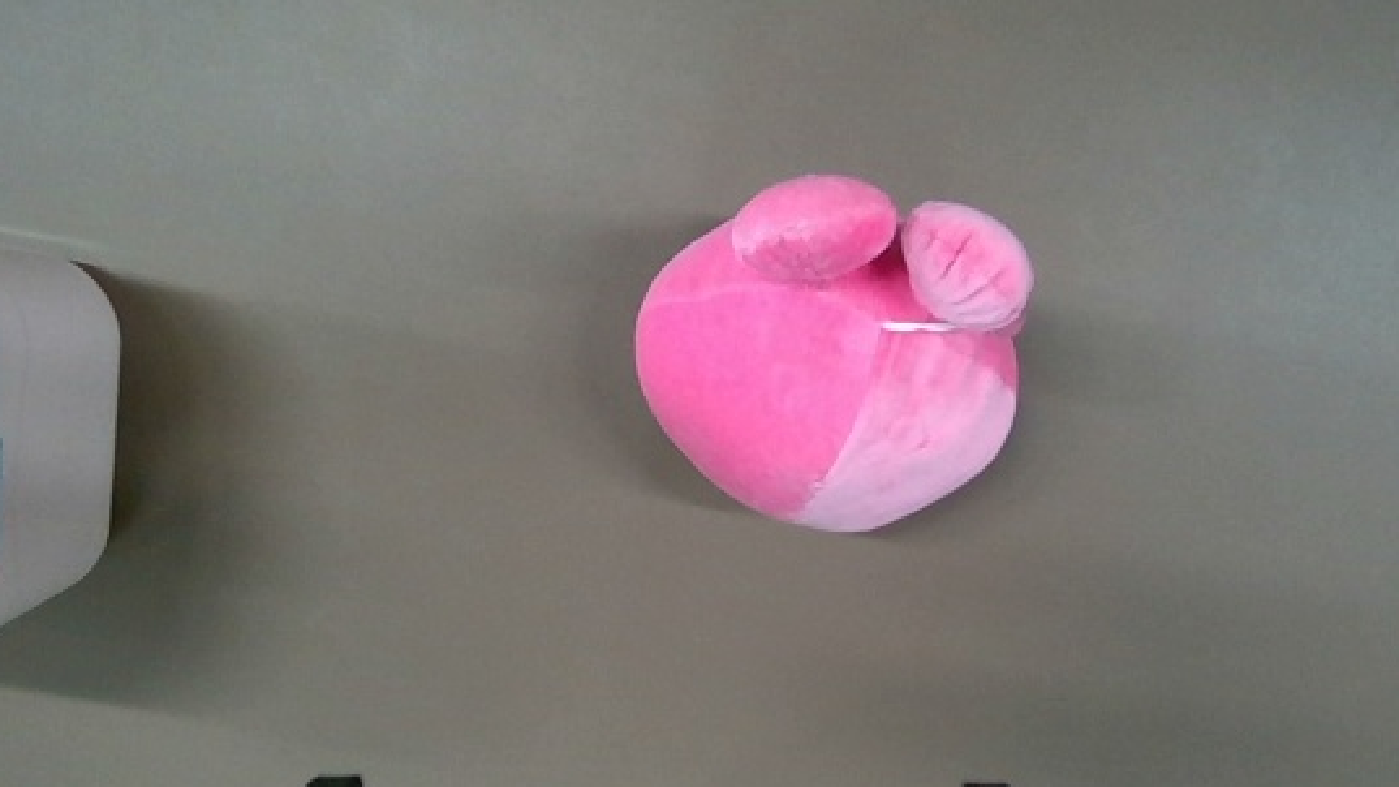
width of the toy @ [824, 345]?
180 mm.
